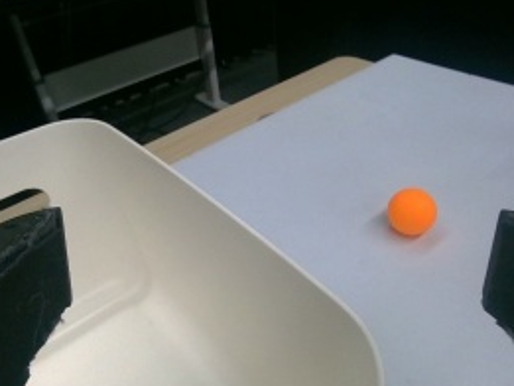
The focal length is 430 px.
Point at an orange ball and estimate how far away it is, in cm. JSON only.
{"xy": [414, 209], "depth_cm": 35.4}
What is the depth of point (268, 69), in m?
2.473
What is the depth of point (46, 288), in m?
0.079
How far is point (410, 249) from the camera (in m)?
0.368
